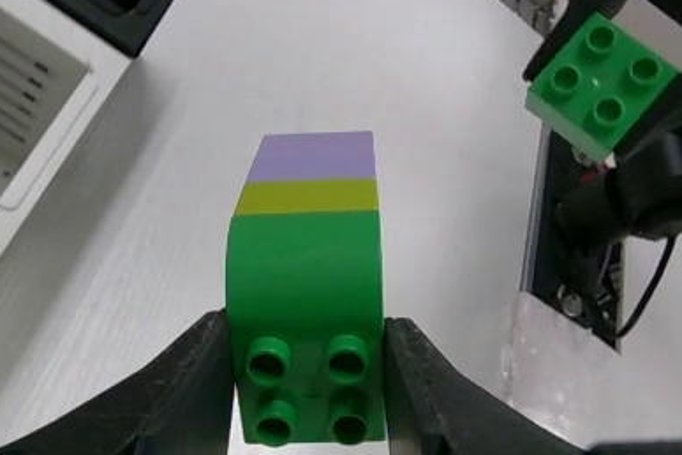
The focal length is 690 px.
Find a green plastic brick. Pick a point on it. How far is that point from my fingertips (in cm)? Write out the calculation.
Where the fingertips would meet: pixel (307, 330), depth ≈ 14.9 cm
Green plastic brick: pixel (605, 78), depth ≈ 20.6 cm
Forward = object depth - fingertip depth = 20.6 - 14.9 = 5.7 cm
Right of the fingertips ≈ 8.7 cm
Down from the fingertips ≈ -6.9 cm
Total distance = √(forward² + right² + down²) = √(5.7² + 8.7² + (-6.9)²) = 12.5 cm
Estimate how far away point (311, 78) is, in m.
0.528
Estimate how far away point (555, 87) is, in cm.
20.6
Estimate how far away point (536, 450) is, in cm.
7.6
